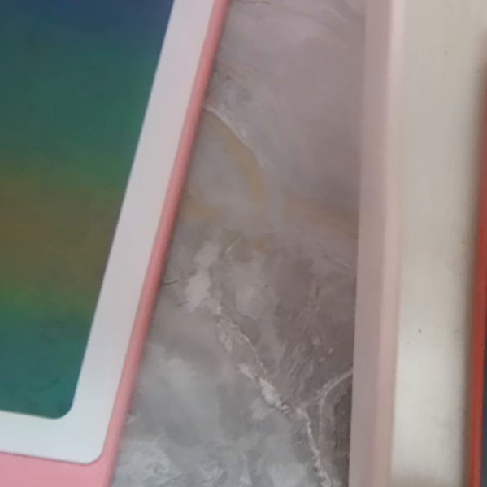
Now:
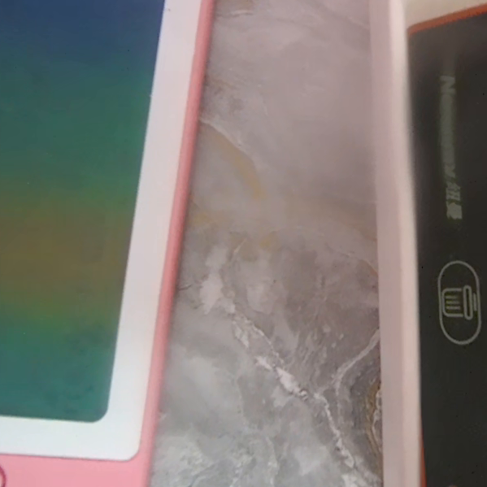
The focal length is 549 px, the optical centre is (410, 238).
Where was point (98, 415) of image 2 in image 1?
[61, 412]
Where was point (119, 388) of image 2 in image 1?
[88, 384]
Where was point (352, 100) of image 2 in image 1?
[366, 105]
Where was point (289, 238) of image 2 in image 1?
[286, 242]
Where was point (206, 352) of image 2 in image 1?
[185, 354]
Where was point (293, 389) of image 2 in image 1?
[275, 401]
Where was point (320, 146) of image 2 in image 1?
[328, 150]
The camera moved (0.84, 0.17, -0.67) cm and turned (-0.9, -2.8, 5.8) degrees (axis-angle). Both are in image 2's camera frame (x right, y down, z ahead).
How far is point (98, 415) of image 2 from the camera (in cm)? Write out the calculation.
Same point in image 1: (61, 412)
Lens distortion: small, but non-square pixels can throw off triangulation
Estimated depth ~ 14.1 cm
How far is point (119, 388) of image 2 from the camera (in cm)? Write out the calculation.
Same point in image 1: (88, 384)
Lens distortion: small, but non-square pixels can throw off triangulation
Estimated depth ~ 14.2 cm
